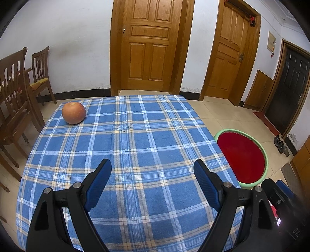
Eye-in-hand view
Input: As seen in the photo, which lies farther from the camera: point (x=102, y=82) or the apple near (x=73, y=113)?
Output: point (x=102, y=82)
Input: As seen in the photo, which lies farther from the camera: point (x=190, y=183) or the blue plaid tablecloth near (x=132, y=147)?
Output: blue plaid tablecloth near (x=132, y=147)
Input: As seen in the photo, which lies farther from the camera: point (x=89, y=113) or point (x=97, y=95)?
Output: point (x=97, y=95)
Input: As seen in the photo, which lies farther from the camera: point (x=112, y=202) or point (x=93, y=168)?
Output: point (x=93, y=168)
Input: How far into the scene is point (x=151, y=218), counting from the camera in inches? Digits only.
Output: 6.2
